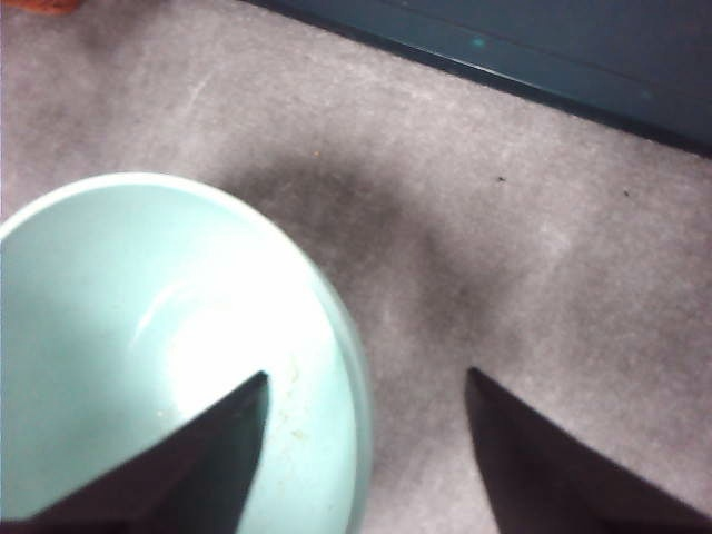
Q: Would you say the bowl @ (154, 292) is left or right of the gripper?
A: Left.
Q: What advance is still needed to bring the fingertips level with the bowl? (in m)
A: Approximately 0.043 m.
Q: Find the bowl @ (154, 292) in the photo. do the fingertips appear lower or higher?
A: Lower.
